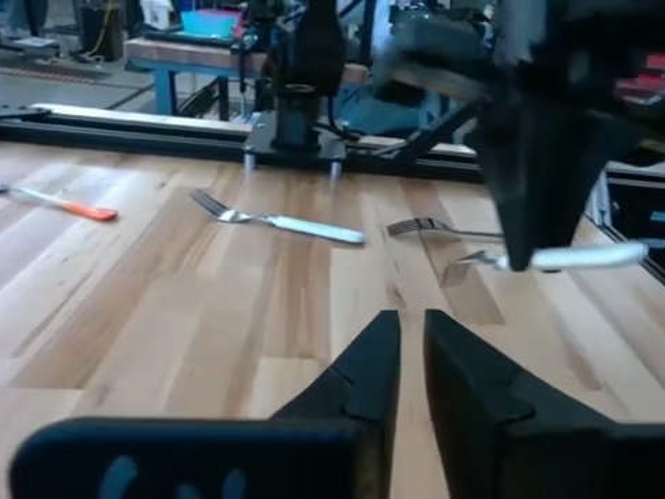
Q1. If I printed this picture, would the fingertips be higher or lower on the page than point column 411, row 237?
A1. Lower.

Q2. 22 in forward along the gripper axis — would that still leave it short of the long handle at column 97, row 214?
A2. no

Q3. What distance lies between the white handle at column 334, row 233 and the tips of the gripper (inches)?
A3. Roughly 12.7 in.

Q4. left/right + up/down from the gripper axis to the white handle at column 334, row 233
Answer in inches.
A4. Left: 2.0 in, then down: 2.8 in.

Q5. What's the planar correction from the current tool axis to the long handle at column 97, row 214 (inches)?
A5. Left: 10.4 in, then down: 1.9 in.

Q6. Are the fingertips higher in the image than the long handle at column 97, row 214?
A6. No.

